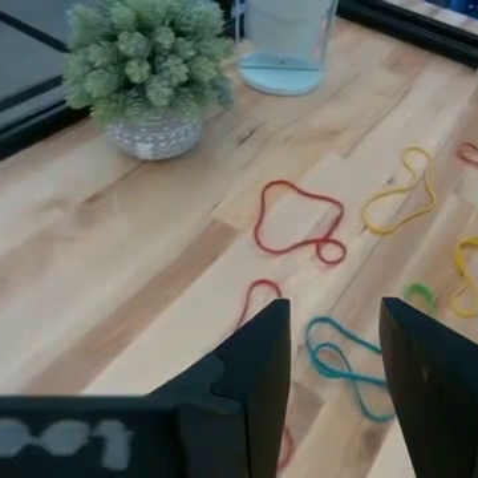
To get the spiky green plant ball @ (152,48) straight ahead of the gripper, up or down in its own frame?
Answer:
You'd move up.
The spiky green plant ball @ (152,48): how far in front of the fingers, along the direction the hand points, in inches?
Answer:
10.6 in more.
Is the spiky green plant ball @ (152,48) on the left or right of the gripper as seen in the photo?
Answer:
Left, that's it.
